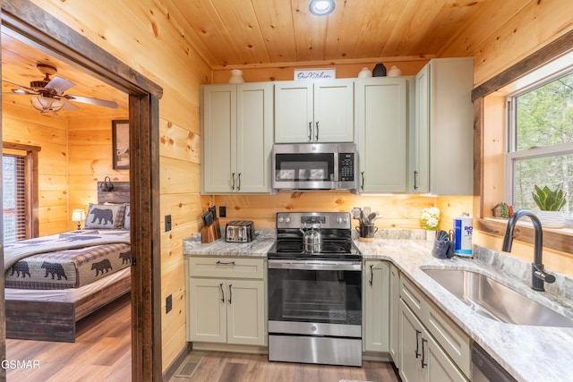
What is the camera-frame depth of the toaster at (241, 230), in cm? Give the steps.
Opposite edges: (224, 231), (255, 231)
True span across the view ≈ 27.5 cm
Apparent span = 255 - 224 = 31 px
Focal length ≈ 270 px
Depth = focal length × true span / apparent span = 270 × 27.5 / 31 = 239.5 cm
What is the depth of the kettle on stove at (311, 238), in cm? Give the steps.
Opposite edges: (311, 223), (311, 253)
True span across the view ≈ 24.8 cm
Apparent span = 253 - 223 = 30 px
Depth = focal length × true span / apparent span = 270 × 24.8 / 30 = 223.2 cm
